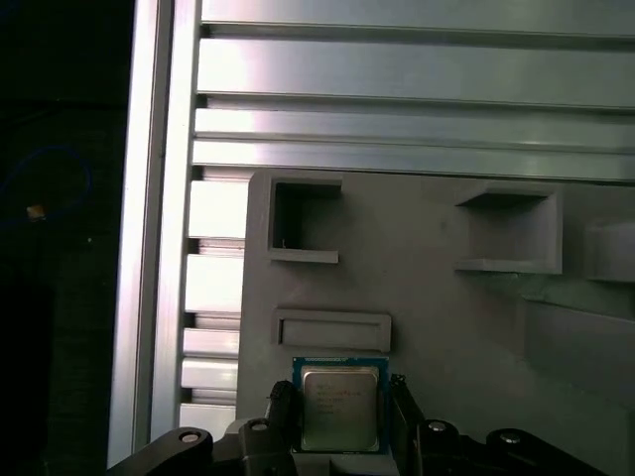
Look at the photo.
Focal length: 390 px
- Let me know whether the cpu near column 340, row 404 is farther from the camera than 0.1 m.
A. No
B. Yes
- B
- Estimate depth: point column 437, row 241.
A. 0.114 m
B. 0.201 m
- B
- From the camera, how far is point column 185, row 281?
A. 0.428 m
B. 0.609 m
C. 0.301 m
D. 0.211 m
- D
